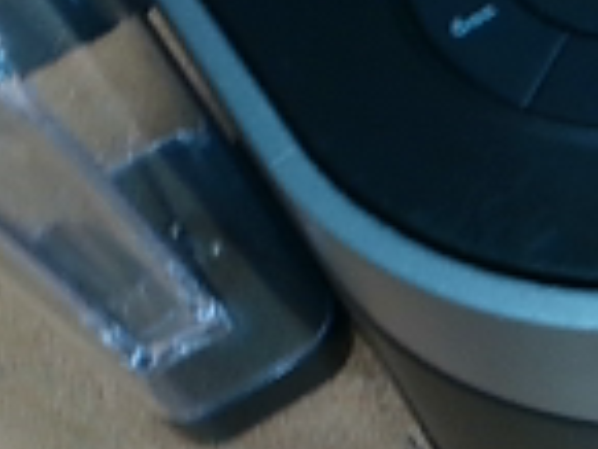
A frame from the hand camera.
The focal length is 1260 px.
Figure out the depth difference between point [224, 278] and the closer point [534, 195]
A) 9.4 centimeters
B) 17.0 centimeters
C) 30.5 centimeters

C

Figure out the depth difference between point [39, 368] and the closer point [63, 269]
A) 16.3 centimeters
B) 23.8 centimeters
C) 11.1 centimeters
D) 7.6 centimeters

B

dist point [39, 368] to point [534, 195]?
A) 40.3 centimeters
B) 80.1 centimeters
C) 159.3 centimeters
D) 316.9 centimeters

A

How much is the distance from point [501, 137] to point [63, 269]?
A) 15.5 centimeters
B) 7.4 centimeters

A

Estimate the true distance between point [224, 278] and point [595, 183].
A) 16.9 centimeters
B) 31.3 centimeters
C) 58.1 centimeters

B

